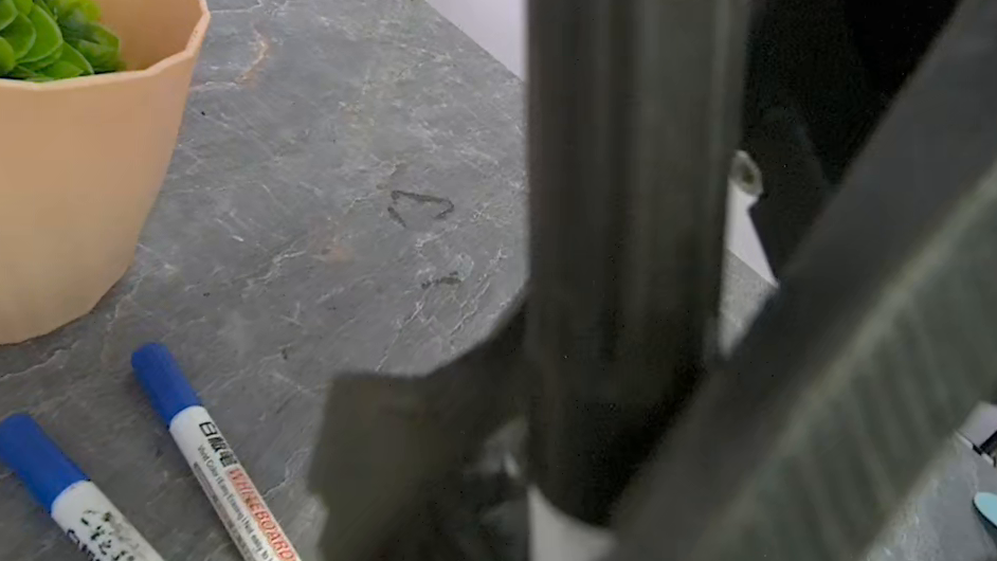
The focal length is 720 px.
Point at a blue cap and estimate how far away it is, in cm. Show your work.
Pixel: (20, 444)
Edge pixels: (3, 421), (63, 490)
Apparent span = √((63 - 3)² + (490 - 421)²) = 91 px
Real span ≈ 3.2 cm
Depth = focal length · real span / apparent span = 720 · 3.2 / 91 = 25.3 cm
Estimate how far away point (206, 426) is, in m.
0.268
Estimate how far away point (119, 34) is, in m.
0.293
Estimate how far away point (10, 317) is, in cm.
25.5
